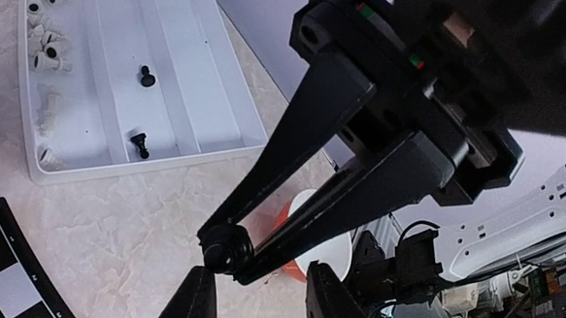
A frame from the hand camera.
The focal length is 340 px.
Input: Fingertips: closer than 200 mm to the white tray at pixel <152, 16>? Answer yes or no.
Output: no
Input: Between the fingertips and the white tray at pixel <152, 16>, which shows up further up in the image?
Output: the white tray at pixel <152, 16>
